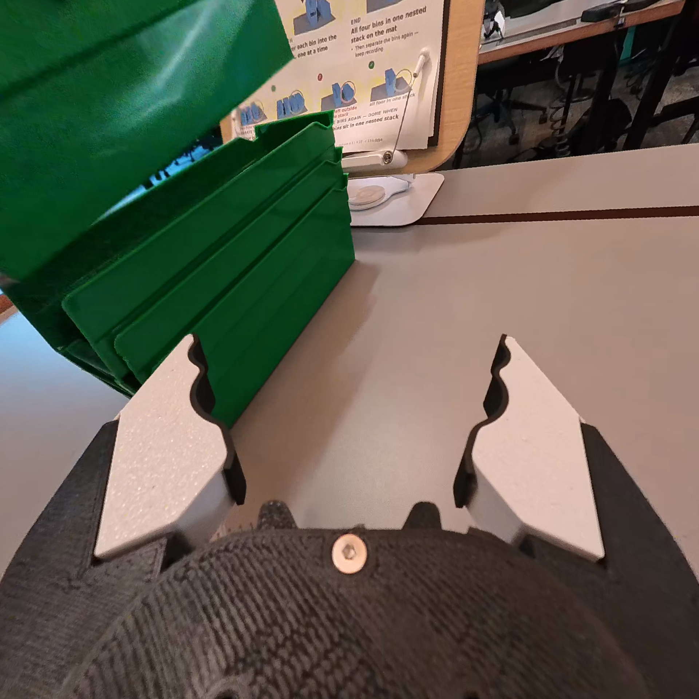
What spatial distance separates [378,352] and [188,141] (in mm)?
209

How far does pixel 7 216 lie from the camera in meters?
0.124

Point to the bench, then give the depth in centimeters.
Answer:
(529,283), 28.9 centimeters

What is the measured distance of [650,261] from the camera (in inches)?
10.64

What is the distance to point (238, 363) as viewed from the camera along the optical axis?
0.813 feet

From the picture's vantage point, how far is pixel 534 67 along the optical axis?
1155mm

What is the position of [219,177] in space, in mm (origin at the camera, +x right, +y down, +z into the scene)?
(-131, -174, 296)

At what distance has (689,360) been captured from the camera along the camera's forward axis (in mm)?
206

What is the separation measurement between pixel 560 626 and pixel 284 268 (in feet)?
0.882

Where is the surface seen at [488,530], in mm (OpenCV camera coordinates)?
(32, 41, 67)

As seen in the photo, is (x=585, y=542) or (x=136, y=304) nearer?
(x=585, y=542)

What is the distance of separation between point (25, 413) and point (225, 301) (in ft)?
1.132

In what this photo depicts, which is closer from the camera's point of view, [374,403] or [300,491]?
[300,491]

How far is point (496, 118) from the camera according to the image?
235.9cm

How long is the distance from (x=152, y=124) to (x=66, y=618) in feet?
0.712

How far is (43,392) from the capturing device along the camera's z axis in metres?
0.372

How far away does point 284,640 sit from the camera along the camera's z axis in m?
0.041

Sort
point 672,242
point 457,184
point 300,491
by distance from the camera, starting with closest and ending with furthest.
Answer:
point 300,491 → point 672,242 → point 457,184
